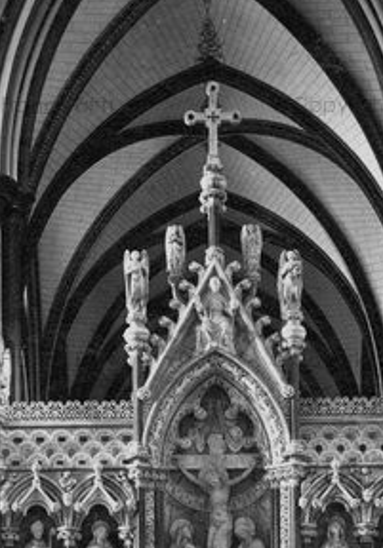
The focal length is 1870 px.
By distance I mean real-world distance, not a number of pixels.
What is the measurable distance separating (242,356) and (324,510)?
138 cm

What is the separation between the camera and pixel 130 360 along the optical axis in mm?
14702

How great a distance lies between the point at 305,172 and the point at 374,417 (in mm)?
12459

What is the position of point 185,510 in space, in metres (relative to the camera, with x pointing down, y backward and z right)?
(1.87, -14.66, -0.05)

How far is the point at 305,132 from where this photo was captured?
2485 centimetres

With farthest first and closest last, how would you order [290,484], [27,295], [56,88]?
[27,295]
[56,88]
[290,484]

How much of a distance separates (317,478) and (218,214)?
89.4 inches

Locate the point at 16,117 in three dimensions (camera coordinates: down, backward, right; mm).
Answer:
(-1430, -17105, -1597)

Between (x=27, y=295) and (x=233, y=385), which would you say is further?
(x=27, y=295)

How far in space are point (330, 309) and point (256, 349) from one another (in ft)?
55.4

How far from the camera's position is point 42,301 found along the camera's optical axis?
27.8 meters

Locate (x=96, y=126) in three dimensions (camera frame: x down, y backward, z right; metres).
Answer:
(-1.89, -24.10, -1.22)

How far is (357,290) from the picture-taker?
28.1 metres

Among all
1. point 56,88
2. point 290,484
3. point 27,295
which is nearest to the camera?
point 290,484

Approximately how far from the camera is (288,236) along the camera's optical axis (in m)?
28.7

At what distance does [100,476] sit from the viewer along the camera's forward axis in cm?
1453

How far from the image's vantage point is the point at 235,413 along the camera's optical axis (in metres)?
14.7

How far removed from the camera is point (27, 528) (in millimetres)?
14721

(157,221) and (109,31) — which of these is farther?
(157,221)

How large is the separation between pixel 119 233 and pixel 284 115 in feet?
14.6

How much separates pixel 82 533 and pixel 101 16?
835cm

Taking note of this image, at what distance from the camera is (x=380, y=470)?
47.9ft

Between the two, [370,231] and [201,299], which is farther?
[370,231]
